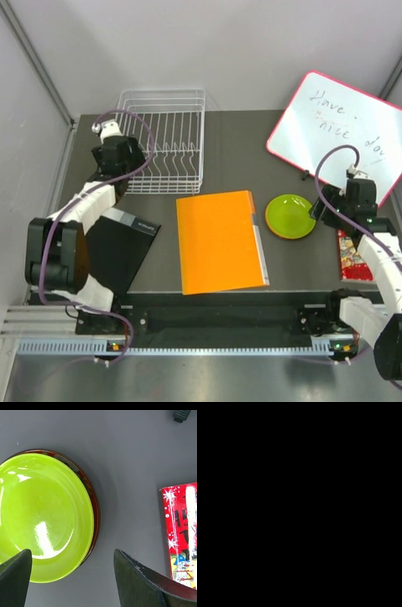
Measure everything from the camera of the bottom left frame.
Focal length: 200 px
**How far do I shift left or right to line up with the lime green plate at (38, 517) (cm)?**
4.4 to the left

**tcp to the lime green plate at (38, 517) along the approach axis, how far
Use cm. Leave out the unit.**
8.3

